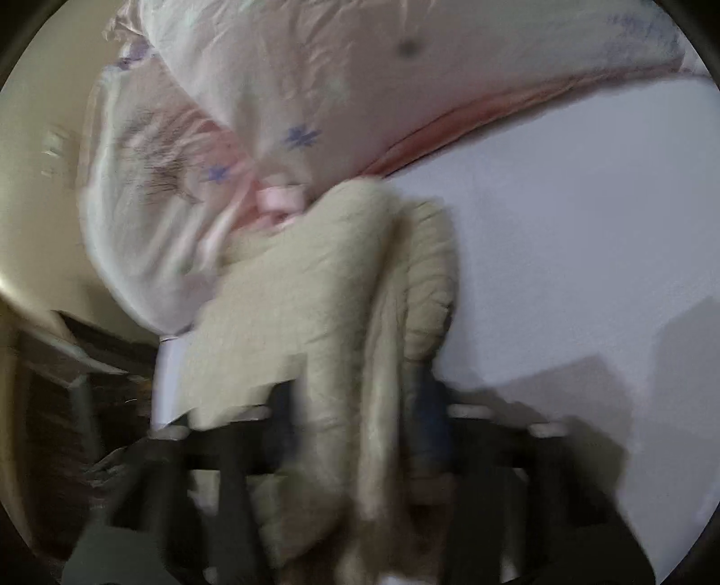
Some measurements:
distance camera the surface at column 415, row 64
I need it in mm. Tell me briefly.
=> The distance between the lens and the surface at column 415, row 64 is 115 millimeters.
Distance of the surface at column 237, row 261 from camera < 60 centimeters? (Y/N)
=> Y.
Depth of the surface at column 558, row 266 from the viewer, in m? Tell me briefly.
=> The range from the camera to the surface at column 558, row 266 is 0.085 meters.
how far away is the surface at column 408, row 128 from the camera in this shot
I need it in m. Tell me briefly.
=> The surface at column 408, row 128 sits 0.161 meters from the camera.
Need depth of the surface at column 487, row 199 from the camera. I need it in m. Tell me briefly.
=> The surface at column 487, row 199 is at a depth of 0.118 meters.
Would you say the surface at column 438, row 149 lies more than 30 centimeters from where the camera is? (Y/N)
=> N.
